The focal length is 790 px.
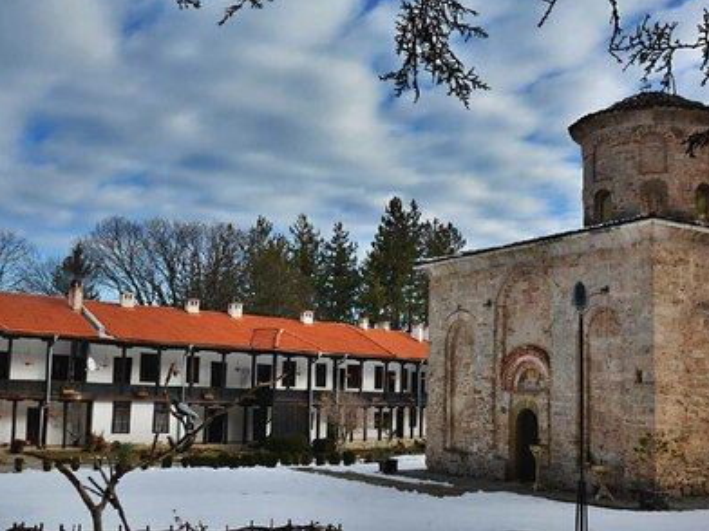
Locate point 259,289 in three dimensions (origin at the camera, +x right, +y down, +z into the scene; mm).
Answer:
(-5657, 1471, 46779)

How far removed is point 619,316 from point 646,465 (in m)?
3.27

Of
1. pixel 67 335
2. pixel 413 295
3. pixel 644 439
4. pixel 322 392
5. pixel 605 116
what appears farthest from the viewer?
pixel 413 295

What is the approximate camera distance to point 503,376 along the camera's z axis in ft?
67.4

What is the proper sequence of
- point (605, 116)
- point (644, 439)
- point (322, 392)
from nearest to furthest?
point (644, 439), point (605, 116), point (322, 392)

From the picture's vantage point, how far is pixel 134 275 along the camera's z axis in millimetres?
44156

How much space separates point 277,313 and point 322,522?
3312cm

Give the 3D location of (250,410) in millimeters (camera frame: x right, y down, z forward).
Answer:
(-4645, 6513, 34960)

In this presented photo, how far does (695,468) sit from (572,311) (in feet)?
14.3

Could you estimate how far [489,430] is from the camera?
2072cm

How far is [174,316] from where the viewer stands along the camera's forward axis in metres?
35.4

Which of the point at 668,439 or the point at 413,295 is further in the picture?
the point at 413,295

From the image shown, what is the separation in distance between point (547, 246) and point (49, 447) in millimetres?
20778

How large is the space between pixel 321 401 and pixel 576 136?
61.9ft

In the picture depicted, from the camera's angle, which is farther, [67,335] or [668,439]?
[67,335]

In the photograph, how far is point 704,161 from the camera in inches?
772

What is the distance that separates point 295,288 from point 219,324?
11997 millimetres

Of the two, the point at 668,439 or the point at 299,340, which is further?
the point at 299,340

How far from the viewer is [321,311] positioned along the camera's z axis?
54629mm

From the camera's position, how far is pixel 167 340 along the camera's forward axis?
31896 millimetres

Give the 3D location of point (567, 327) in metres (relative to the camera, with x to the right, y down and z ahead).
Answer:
(5.09, 1.50, 18.80)

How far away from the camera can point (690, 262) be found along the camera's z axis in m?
17.6

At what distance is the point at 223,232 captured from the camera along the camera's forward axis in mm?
46937
